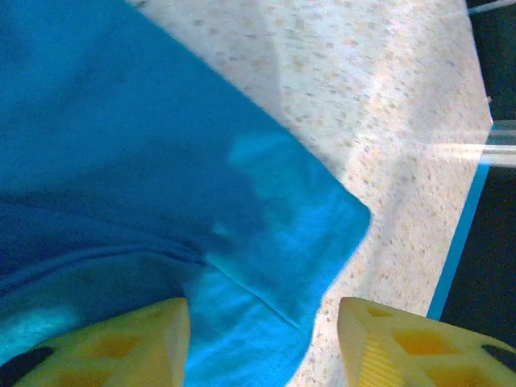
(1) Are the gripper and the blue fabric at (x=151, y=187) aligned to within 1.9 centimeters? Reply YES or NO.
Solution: NO
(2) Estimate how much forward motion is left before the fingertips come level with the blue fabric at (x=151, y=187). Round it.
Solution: 0.01 meters
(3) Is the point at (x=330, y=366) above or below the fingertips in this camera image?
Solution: below
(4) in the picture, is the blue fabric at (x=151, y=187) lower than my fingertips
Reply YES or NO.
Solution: NO
